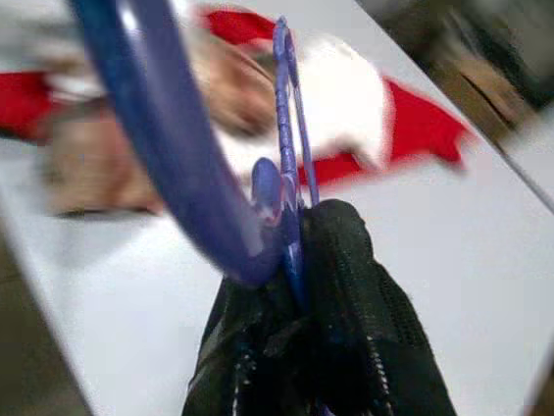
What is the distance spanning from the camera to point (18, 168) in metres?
0.272

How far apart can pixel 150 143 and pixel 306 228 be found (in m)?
0.040

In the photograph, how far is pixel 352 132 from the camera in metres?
0.419

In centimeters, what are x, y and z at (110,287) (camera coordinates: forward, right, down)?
(26.7, -11.3, 5.4)

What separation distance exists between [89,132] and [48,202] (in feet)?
0.199

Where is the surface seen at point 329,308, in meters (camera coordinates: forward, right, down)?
(0.062, 0.008, 0.016)

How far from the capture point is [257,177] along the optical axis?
8.0 cm

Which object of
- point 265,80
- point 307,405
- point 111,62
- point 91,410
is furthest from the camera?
point 265,80

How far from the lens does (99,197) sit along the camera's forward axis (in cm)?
26.9

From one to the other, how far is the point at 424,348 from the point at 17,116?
315 millimetres

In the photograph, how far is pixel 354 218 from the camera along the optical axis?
8.1 centimetres

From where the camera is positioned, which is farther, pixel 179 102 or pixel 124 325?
pixel 124 325

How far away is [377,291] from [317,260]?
0.012m

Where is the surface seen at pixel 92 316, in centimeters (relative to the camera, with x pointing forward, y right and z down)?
(25.2, -11.7, 6.9)

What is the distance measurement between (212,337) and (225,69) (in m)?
0.300

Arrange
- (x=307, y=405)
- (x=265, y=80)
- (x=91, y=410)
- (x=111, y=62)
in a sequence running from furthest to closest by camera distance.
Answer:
(x=265, y=80) > (x=91, y=410) > (x=307, y=405) > (x=111, y=62)

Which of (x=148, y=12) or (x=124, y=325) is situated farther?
(x=124, y=325)

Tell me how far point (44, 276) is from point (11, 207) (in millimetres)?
52

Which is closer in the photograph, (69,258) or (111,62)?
(111,62)

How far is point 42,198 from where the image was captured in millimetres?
272

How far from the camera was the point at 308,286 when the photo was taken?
69 millimetres

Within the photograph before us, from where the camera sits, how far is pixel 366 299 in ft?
0.204

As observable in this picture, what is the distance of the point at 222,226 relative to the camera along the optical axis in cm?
5.6
